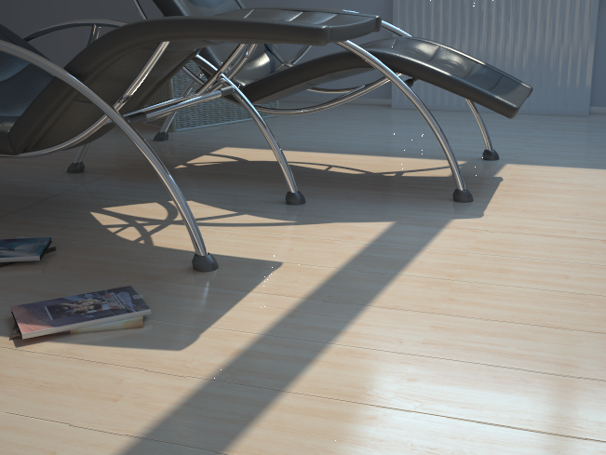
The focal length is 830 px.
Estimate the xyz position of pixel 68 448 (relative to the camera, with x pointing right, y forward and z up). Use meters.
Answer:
(-0.43, 1.52, -0.41)

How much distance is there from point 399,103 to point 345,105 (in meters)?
0.38

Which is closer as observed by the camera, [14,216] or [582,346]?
[582,346]

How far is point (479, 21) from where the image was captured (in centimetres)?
493

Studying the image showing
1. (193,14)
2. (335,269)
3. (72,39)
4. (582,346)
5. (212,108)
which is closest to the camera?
(582,346)

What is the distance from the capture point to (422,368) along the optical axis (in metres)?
1.79

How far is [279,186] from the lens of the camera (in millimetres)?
3374

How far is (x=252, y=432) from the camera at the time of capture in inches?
61.4

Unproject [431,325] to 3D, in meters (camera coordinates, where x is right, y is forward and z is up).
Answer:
(0.32, 2.02, -0.24)

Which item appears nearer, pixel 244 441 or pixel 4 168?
pixel 244 441

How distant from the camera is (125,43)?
2362mm

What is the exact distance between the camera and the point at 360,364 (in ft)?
5.98

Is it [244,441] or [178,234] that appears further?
[178,234]

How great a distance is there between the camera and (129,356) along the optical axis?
188 cm

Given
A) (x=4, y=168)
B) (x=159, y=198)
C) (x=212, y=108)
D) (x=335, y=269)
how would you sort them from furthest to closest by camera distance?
(x=212, y=108)
(x=4, y=168)
(x=159, y=198)
(x=335, y=269)

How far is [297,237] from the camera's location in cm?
271

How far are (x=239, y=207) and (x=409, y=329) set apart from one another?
1.23 m

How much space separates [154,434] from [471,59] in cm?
254

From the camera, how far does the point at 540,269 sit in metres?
2.38

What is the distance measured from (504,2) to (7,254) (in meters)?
3.42

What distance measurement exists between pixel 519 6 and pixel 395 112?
95 cm

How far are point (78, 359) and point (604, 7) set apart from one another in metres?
4.01

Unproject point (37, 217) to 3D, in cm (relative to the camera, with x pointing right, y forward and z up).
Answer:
(-96, 300, 4)
